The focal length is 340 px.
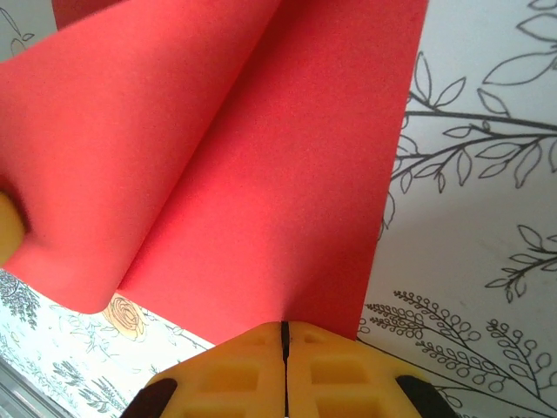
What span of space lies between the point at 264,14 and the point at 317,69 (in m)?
0.014

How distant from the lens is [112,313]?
139 mm

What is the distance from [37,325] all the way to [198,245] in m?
0.151

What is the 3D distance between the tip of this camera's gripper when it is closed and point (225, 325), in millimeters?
21

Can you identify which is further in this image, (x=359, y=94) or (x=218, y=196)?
(x=218, y=196)

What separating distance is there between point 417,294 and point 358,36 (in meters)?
0.053

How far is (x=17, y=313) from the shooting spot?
19.3 cm

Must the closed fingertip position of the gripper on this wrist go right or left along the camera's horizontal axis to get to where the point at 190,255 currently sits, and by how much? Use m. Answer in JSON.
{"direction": "left", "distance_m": 0.028}

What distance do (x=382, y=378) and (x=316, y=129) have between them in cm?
4.9

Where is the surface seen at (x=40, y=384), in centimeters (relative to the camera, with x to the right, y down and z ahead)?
(-15.3, 11.2, 21.4)

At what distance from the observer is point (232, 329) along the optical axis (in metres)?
0.103

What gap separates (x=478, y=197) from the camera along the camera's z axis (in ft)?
0.199

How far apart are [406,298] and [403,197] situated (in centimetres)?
2.3

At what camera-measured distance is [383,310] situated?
0.254ft

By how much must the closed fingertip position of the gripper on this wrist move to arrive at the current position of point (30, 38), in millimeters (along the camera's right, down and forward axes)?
(-82, -90, 14)

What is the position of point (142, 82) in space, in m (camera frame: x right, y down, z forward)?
(-0.025, -0.023, 0.060)

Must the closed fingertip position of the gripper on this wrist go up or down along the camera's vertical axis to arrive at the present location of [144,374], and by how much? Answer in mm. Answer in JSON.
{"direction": "down", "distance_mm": 34}

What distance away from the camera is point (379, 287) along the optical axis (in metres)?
0.076

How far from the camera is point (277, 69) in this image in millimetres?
68

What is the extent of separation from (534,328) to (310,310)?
47 mm

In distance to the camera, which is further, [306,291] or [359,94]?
[306,291]

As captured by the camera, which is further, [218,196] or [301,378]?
[218,196]

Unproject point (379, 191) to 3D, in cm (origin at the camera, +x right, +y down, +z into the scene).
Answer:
(2.0, -0.4, 6.9)

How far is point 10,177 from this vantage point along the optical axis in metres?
0.075

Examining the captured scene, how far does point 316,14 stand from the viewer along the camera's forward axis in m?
0.062
